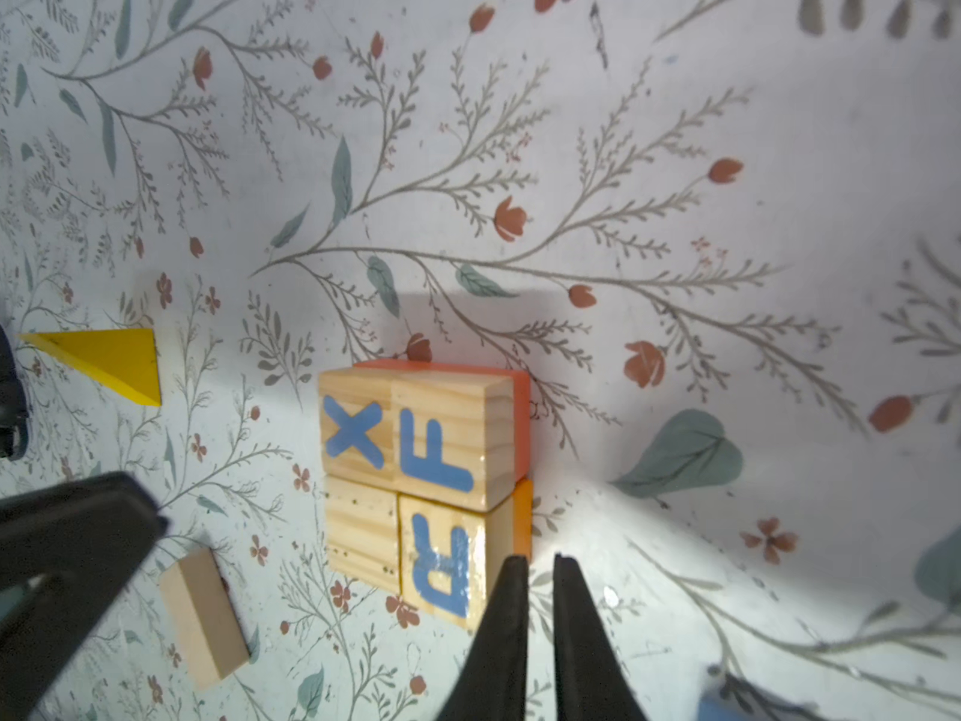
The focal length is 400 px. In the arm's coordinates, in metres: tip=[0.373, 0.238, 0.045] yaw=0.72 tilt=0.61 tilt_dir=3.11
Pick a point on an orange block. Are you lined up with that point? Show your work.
Orange block: pixel (522, 511)
Where the gripper would land if lowered vertically: (580, 528)
Offset right in the picture ≈ -0.016 m
Offset up in the picture ≈ 0.005 m
Picture right, in the arm's axes = (cos(yaw), sin(yaw)) = (cos(0.72), sin(0.72)) = (0.752, 0.659)
Picture up, in the arm's axes = (-sin(yaw), cos(yaw)) = (-0.659, 0.752)
Move = offset right × picture right + offset up × picture up = -0.016 × (0.752, 0.659) + 0.005 × (-0.659, 0.752) = (-0.015, -0.007) m
New position = tip + move = (0.373, 0.238) + (-0.015, -0.007) = (0.358, 0.231) m
Length of the move = √((-0.015)² + (-0.007)²) = 0.017 m
Lined up (within 0.02 m)? 0.017 < 0.02, so yes
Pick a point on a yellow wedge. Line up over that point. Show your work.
Yellow wedge: pixel (102, 362)
Where the gripper would land if lowered vertically: (580, 528)
Offset right in the picture ≈ -0.248 m
Offset up in the picture ≈ 0.040 m
Picture right, in the arm's axes = (cos(yaw), sin(yaw)) = (cos(0.72), sin(0.72)) = (0.752, 0.659)
Picture up, in the arm's axes = (-sin(yaw), cos(yaw)) = (-0.659, 0.752)
Move = offset right × picture right + offset up × picture up = -0.248 × (0.752, 0.659) + 0.040 × (-0.659, 0.752) = (-0.213, -0.133) m
New position = tip + move = (0.373, 0.238) + (-0.213, -0.133) = (0.160, 0.105) m
Length of the move = √((-0.213)² + (-0.133)²) = 0.251 m
Already lined up (within 0.02 m)? 0.251 ≥ 0.02, so no
